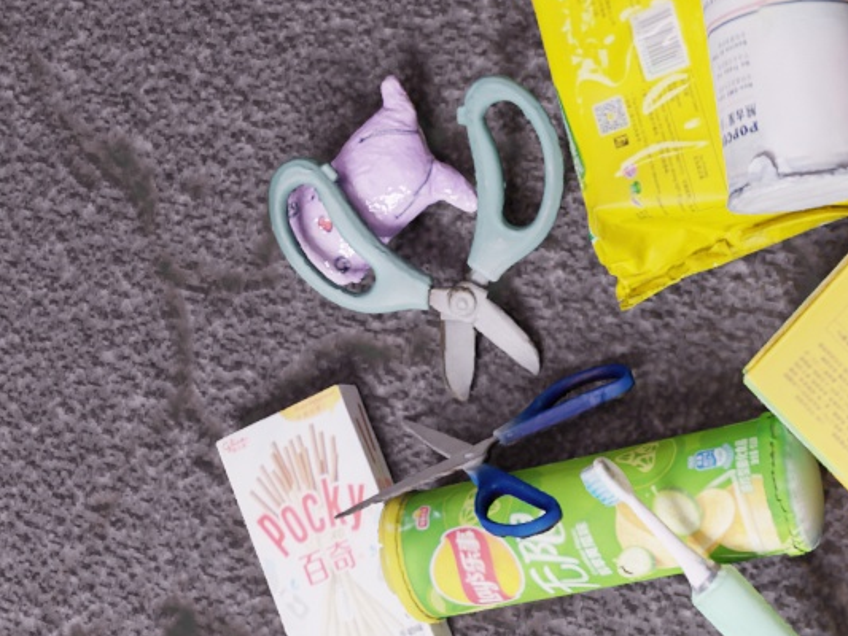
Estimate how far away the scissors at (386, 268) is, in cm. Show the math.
Edge pixels: (470, 85), (468, 396)
True size across the line of sight ≈ 16.2 cm
Apparent size = sqrt((470 - 468)^2 + (396 - 85)^2) = 311 px
Focal length ≈ 1460 px
Distance from the camera = focal length * true size / apparent size = 1460 * 16.2 / 311 = 76.1 cm
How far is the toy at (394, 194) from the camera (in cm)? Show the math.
Edge pixels: (315, 266), (456, 169)
True size across the line of sight ≈ 9.2 cm
Apparent size = sqrt((456 - 315)^2 + (266 - 169)^2) = 171 px
Distance from the camera = focal length * true size / apparent size = 1460 * 9.2 / 171 = 78.5 cm
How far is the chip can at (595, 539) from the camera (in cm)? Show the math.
Edge pixels: (382, 564), (820, 477)
True size across the line of sight ≈ 22.5 cm
Apparent size = sqrt((820 - 382)^2 + (564 - 477)^2) = 447 px
Distance from the camera = focal length * true size / apparent size = 1460 * 22.5 / 447 = 73.5 cm
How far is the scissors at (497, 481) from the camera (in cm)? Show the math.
Edge pixels: (336, 517), (629, 368)
True size across the line of sight ≈ 16.7 cm
Apparent size = sqrt((629 - 336)^2 + (517 - 368)^2) = 329 px
Distance from the camera = focal length * true size / apparent size = 1460 * 16.7 / 329 = 74.1 cm
